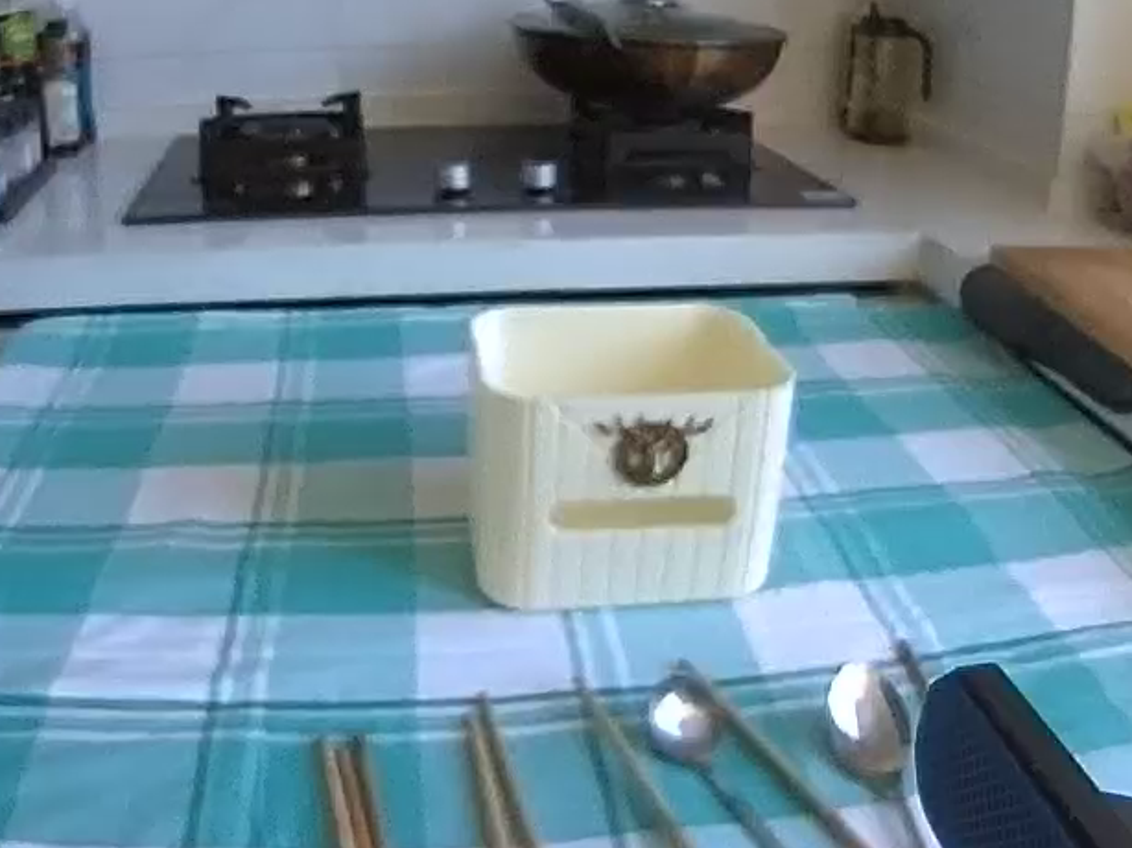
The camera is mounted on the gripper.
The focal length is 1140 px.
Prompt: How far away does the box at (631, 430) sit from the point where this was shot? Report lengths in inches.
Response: around 21.7 inches

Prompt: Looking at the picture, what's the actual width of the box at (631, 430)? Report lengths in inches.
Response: around 6.4 inches

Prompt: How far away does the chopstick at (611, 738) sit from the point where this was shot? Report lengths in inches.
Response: around 19.1 inches

